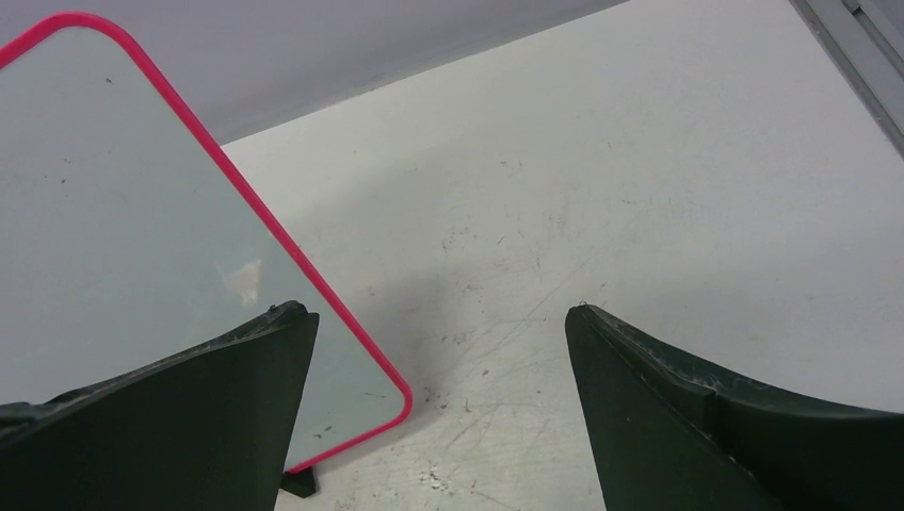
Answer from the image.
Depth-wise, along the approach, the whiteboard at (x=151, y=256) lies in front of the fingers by 0.08 metres.
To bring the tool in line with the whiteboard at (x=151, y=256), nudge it left.
